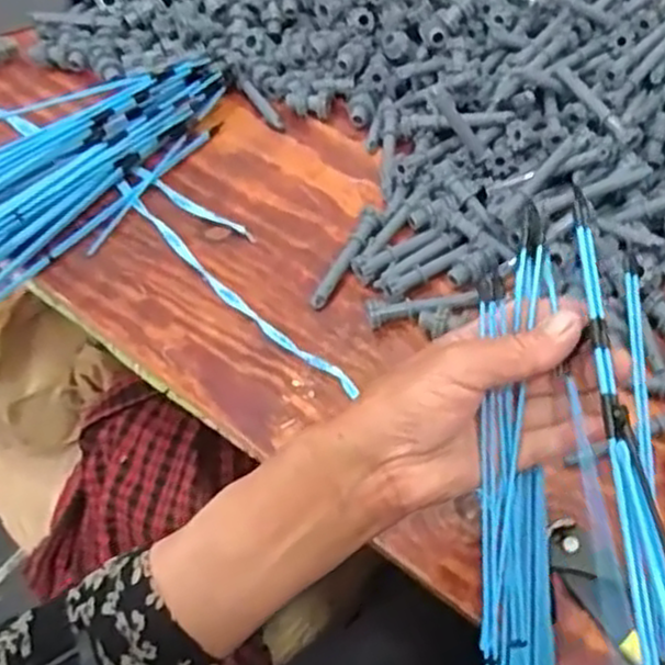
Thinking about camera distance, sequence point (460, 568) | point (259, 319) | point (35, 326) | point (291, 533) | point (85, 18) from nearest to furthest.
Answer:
1. point (291, 533)
2. point (460, 568)
3. point (259, 319)
4. point (85, 18)
5. point (35, 326)

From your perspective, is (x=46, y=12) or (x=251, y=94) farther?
(x=46, y=12)

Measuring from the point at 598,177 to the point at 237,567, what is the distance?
413mm

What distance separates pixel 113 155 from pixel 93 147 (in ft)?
0.053

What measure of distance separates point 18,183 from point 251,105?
0.722ft

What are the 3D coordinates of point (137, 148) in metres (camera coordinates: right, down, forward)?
(-0.162, -0.155, 0.703)

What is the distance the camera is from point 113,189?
698 mm

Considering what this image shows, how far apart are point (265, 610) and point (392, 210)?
1.174ft

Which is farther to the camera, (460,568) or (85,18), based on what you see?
(85,18)

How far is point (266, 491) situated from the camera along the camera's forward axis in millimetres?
378

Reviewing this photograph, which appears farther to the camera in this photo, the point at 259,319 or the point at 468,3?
the point at 468,3

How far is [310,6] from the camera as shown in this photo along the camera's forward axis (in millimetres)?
770

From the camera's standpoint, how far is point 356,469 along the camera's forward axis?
361mm

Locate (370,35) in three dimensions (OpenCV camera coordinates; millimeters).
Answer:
(37, -273, 746)

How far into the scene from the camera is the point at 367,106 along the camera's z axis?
0.719 meters

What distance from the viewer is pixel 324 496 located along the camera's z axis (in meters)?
0.368

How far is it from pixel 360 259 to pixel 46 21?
457 mm

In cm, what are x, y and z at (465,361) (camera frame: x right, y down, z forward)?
(6.0, 1.3, 35.5)

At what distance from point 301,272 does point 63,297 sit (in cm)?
18.4

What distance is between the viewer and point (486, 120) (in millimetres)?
667

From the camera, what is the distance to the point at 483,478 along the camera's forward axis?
1.260 ft

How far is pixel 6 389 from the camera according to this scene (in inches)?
38.44

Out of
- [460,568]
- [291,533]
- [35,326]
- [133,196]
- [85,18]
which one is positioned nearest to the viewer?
[291,533]
